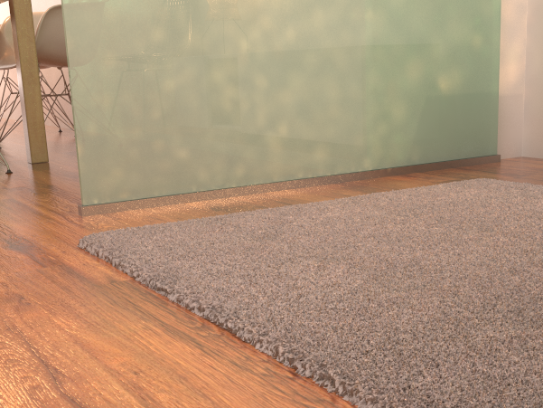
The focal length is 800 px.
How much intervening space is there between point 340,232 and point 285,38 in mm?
914

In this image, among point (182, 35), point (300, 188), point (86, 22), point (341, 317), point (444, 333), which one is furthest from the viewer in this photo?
point (300, 188)

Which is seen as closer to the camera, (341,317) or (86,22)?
(341,317)

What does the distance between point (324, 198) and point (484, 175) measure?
2.09ft

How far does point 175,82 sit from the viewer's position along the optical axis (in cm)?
229

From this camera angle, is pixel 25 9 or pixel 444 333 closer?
pixel 444 333

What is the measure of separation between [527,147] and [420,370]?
2.32 metres

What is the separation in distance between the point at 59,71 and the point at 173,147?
12.0 feet

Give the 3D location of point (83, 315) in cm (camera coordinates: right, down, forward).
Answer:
(-30, 18, 129)

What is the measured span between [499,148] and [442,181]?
0.59 meters

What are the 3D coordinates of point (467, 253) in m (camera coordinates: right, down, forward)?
(0.37, 0.09, 1.50)

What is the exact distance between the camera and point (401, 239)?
5.38 feet

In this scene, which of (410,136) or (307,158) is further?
(410,136)

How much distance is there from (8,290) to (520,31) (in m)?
2.24

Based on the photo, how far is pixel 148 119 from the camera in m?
2.26

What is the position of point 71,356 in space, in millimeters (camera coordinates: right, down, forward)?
(-277, 212, 1099)

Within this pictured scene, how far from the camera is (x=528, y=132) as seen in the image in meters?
3.06

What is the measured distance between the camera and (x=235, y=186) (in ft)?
7.96

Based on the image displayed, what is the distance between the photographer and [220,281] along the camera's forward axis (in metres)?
1.38

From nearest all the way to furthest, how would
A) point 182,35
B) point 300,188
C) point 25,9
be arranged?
point 182,35 → point 300,188 → point 25,9

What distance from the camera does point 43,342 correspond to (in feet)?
3.82

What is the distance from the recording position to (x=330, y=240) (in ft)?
5.46

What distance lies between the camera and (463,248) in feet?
5.07
